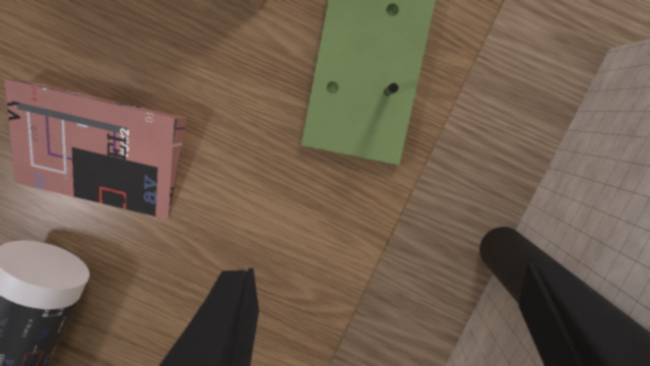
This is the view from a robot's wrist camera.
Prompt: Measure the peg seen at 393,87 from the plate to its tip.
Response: Around 2.3 inches

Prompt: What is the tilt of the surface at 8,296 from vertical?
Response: Around 89 deg

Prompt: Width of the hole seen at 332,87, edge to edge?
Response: Around 0.3 inches

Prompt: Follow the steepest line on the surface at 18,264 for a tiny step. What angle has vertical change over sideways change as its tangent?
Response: Around 90 deg

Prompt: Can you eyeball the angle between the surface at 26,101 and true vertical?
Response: Around 71 deg

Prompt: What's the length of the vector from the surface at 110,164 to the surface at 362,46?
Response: Around 7.3 inches

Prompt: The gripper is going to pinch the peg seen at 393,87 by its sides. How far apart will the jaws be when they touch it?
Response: Around 0.2 inches

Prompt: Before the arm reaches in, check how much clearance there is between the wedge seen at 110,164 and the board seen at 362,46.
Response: Around 3.2 inches

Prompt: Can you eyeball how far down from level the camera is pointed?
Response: Around 81 deg

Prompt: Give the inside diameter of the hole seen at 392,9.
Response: Around 0.3 inches

